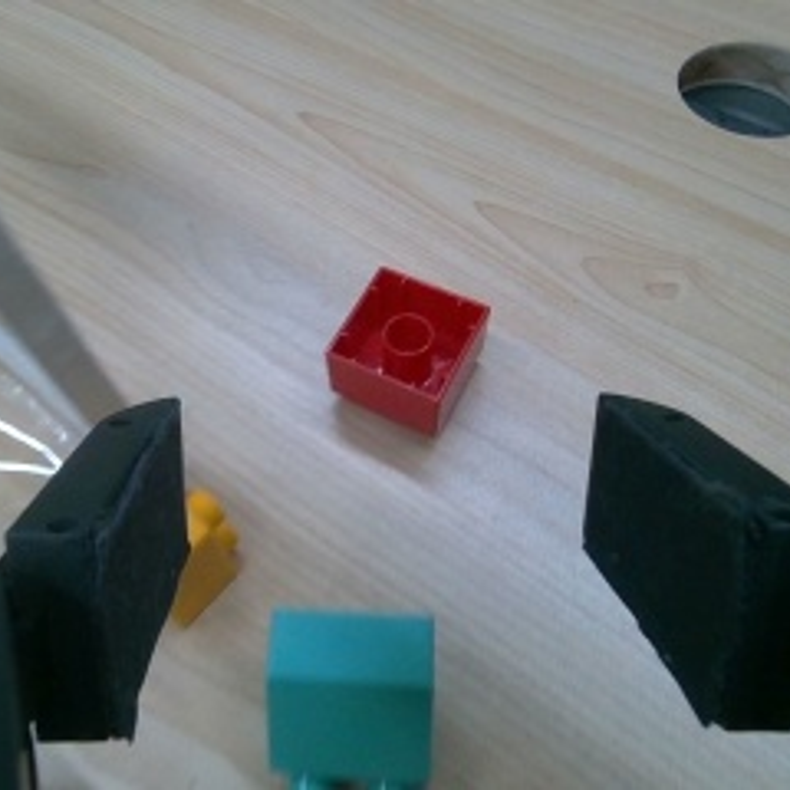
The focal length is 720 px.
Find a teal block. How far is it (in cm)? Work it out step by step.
Pixel: (350, 689)
Edges: (268, 699), (432, 699)
Size in pixels = 432 - 268 = 164 px
Real size: about 3.1 cm
Depth = focal length * real size / size in pixels = 720 * 3.1 / 164 = 13.6 cm
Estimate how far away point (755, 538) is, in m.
0.069
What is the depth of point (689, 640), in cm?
7.9
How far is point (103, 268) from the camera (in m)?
0.228
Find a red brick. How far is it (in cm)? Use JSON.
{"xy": [409, 347], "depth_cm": 19.1}
